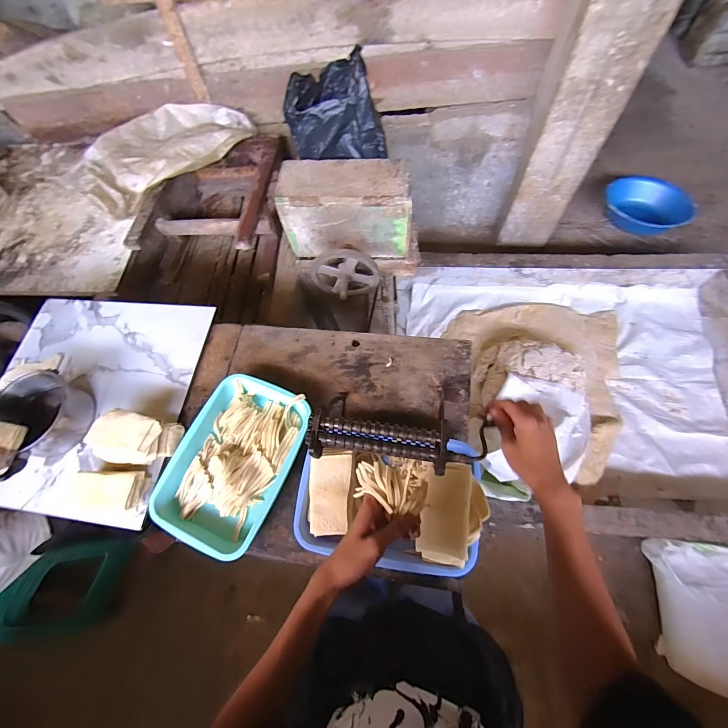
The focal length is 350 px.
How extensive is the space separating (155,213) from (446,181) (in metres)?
1.267

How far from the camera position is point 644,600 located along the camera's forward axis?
1.261 meters

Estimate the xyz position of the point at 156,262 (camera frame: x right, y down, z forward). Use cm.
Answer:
(-80.9, -39.5, 136.7)

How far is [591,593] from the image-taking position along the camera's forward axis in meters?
0.381

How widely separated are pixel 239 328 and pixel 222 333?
41 mm

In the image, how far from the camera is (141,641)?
1360mm

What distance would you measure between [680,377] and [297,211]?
5.799 feet

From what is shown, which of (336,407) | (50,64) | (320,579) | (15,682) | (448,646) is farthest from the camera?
(50,64)

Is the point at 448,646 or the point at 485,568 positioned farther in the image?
the point at 485,568

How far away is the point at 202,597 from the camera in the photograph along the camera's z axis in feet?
4.630

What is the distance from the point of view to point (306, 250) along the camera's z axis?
3.516 ft

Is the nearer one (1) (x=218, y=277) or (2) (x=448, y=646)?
(2) (x=448, y=646)

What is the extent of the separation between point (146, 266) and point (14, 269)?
1.552 ft

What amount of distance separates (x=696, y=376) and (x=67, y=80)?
9.537 feet

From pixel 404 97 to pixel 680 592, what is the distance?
2060 millimetres

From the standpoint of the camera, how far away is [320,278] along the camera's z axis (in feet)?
3.525

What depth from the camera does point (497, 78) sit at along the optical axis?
133.6cm

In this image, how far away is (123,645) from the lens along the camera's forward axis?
134.2cm

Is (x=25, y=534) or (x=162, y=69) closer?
(x=25, y=534)

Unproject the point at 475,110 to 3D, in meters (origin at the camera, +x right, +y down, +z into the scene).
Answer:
(0.451, -1.030, 1.423)

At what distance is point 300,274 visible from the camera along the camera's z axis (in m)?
1.135

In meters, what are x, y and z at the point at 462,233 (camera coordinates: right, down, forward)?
(0.543, -0.720, 1.941)

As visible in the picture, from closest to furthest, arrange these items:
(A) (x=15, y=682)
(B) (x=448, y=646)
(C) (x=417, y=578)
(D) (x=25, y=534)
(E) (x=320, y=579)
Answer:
(E) (x=320, y=579), (B) (x=448, y=646), (C) (x=417, y=578), (D) (x=25, y=534), (A) (x=15, y=682)
